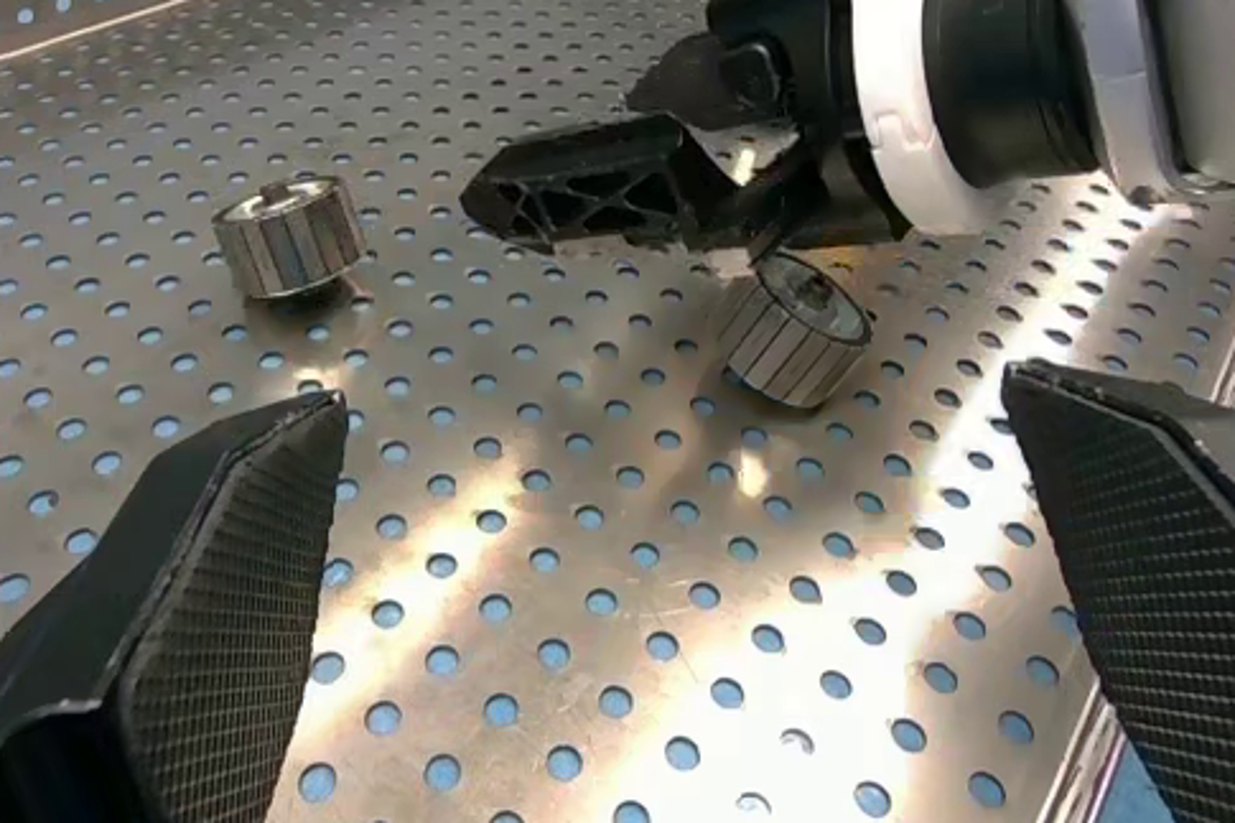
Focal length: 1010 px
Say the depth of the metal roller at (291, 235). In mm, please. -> About 254 mm
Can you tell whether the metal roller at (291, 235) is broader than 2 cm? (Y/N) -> Y
